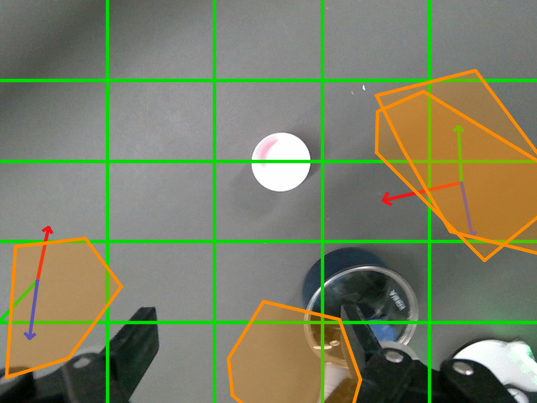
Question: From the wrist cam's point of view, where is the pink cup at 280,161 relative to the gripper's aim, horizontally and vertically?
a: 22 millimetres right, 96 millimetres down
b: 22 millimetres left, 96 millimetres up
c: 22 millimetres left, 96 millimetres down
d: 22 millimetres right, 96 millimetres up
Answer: d

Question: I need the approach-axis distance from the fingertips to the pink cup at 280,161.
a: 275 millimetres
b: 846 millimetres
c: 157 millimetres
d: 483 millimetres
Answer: a

